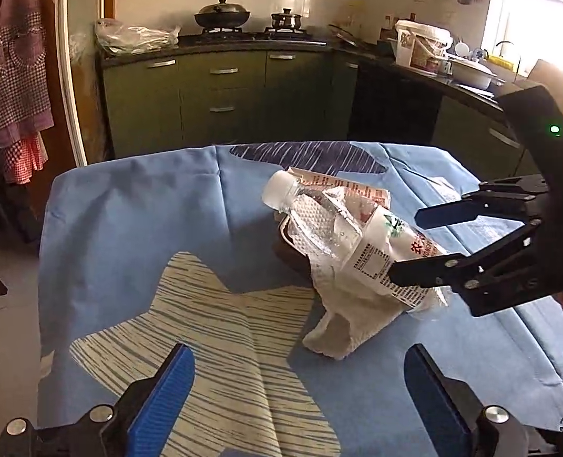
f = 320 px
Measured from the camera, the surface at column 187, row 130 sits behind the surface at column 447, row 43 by 24.0 inches.
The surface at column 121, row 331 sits 9.1 inches from the camera.
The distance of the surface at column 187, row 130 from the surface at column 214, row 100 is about 8.8 inches.
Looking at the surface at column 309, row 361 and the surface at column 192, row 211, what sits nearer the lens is the surface at column 309, row 361.
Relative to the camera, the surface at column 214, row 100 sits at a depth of 64.8 inches.
